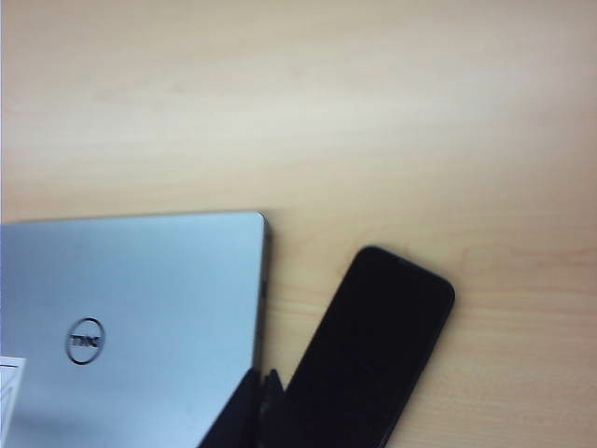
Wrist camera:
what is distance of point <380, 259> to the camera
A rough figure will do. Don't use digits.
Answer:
Three hundred twenty-seven millimetres.
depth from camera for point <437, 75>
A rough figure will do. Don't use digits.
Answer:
Three hundred sixty-eight millimetres.
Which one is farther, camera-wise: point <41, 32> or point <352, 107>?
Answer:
Point <41, 32>.
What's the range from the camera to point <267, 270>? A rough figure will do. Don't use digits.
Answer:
Three hundred sixty-five millimetres.
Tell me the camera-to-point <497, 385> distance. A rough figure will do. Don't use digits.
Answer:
Two hundred ninety-one millimetres.
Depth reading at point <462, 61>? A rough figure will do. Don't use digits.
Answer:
Three hundred sixty-four millimetres.
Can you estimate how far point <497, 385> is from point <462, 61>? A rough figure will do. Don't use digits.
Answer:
Two hundred fifty-nine millimetres.
